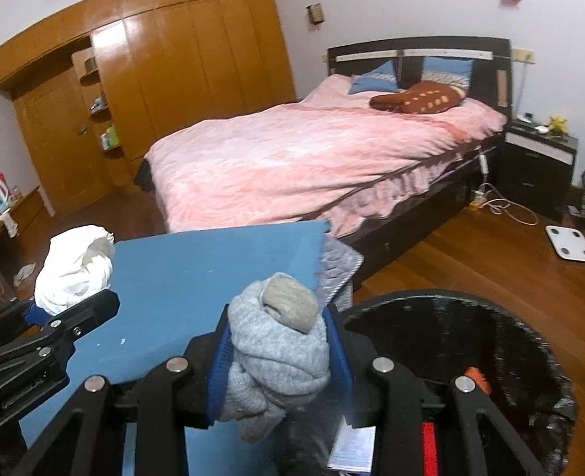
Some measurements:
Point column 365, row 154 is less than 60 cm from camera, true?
No

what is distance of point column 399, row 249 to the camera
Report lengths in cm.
Approximately 114.7 cm

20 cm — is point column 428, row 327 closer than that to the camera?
No

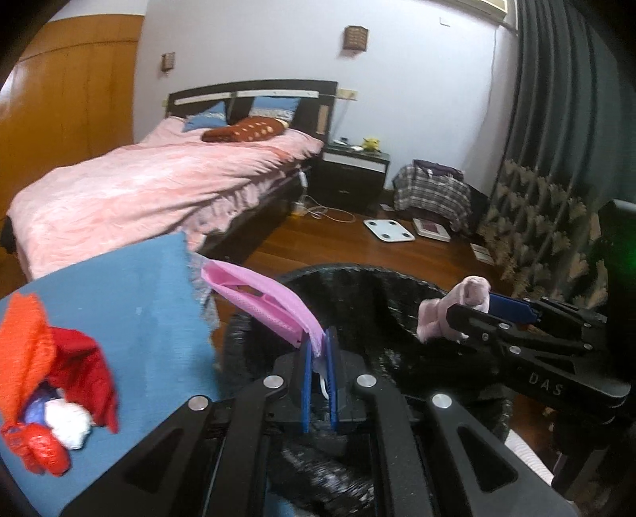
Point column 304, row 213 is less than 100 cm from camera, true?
No

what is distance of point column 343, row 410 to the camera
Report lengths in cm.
Approximately 6.9 cm

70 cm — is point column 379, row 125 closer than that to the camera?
No

